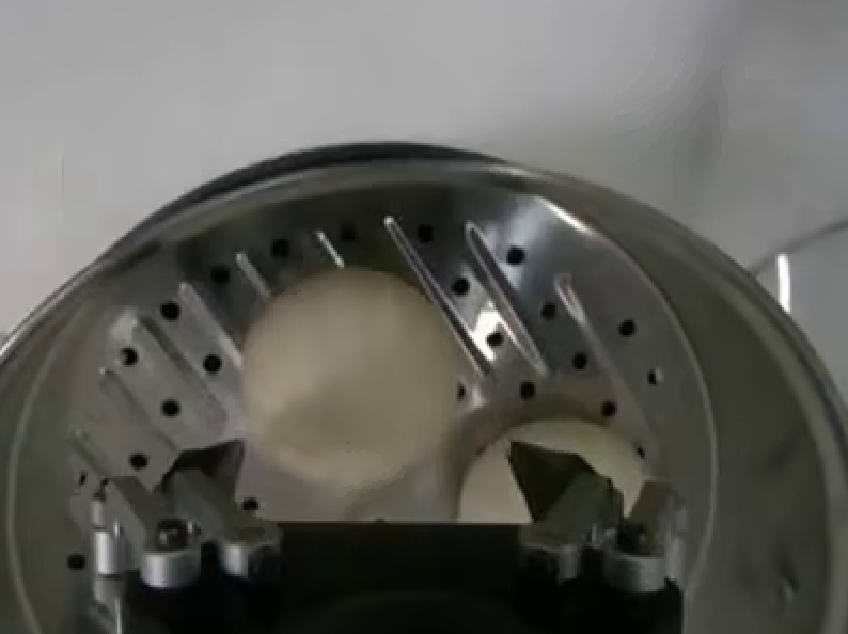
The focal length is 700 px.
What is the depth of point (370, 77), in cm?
38.0
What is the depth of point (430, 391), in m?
0.222
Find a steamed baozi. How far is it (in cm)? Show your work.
Location: (342, 376)
Edge pixels: (351, 272), (351, 492)
Size in the image = 492 - 272 = 220 px
True size ≈ 7.2 cm
Distance from the camera = focal length × true size / size in the image = 700 × 7.2 / 220 = 22.9 cm
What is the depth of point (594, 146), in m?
0.402
